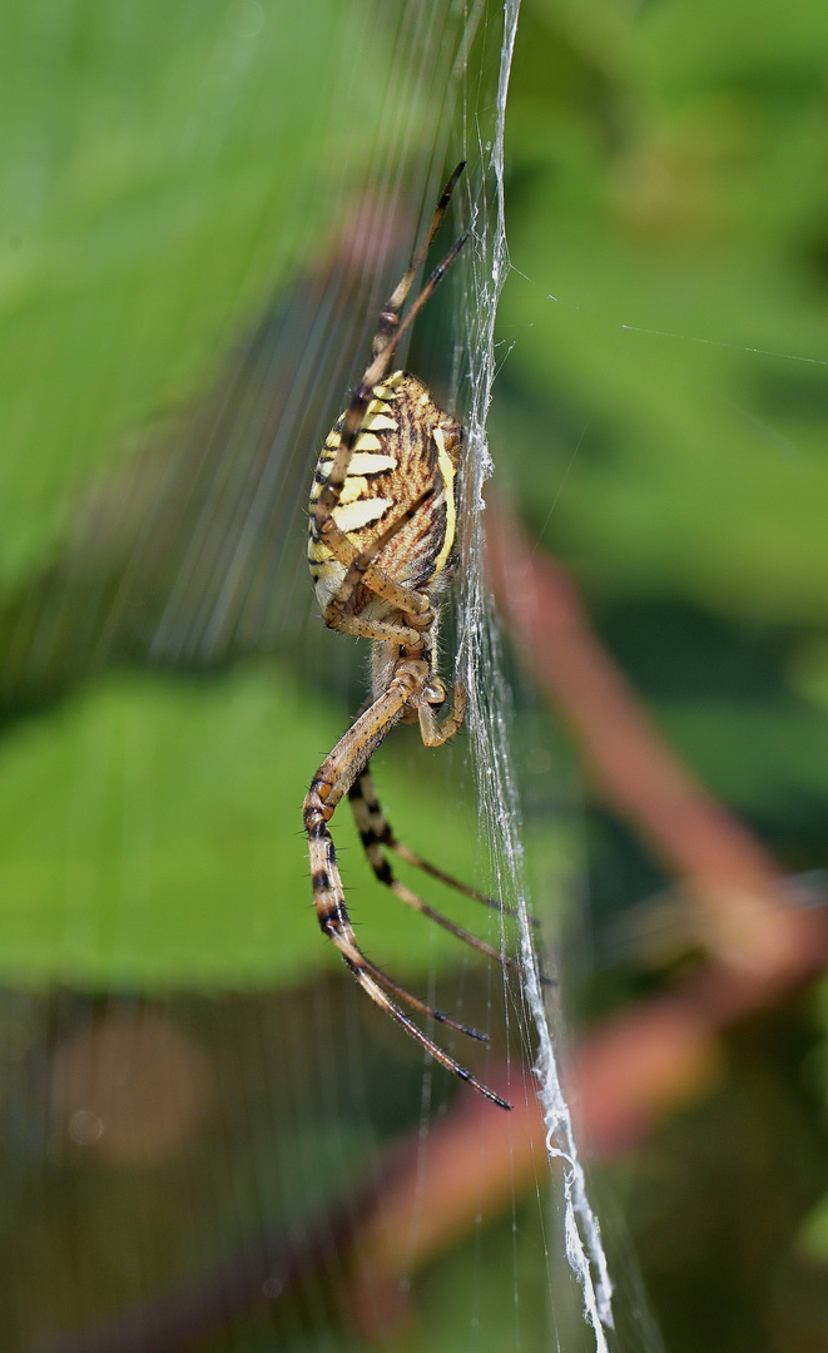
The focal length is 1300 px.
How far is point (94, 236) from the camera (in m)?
0.06
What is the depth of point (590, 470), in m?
0.08
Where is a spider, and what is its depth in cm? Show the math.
Pixel: (386, 608)
Endpoints: (386, 1007), (460, 168)
Span in the image = √((460 - 386)² + (1007 - 168)²) = 842 px
Physical span ≈ 3.7 cm
Depth = focal length · physical span / span in the image = 1300 · 3.7 / 842 = 5.7 cm
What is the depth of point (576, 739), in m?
0.08
